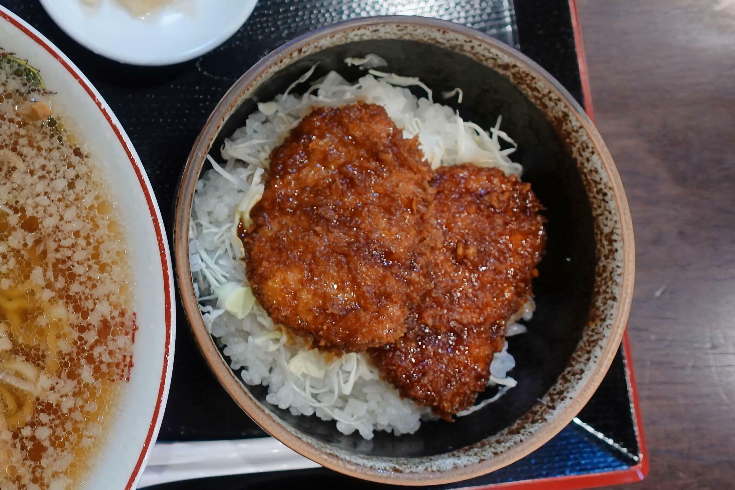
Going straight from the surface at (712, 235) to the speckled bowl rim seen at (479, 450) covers 0.146 m.
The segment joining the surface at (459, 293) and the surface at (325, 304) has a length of 0.047 m.
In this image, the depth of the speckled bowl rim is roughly 0.234 m.
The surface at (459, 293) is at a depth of 0.245 m.
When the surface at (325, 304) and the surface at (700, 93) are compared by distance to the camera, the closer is the surface at (325, 304).
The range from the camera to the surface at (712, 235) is 0.303 m.
